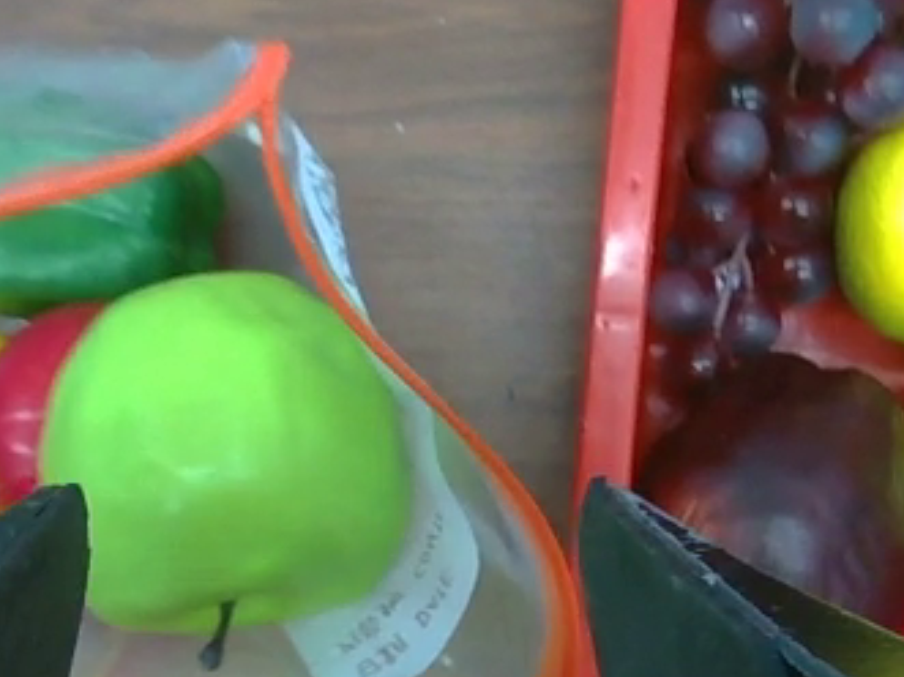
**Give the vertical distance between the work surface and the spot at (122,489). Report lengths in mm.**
165 mm.

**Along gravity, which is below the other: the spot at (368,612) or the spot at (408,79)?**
The spot at (408,79).

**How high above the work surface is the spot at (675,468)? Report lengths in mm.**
62 mm.

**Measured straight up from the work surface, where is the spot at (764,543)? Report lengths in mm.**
76 mm.

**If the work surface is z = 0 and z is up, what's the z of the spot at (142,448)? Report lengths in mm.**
165 mm.

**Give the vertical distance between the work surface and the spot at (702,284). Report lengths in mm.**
31 mm.

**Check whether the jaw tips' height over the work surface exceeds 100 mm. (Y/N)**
Y.

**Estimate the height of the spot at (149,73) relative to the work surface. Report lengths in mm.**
0 mm.

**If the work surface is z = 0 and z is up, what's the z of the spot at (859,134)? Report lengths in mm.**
51 mm.

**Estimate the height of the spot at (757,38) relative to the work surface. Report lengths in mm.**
61 mm.

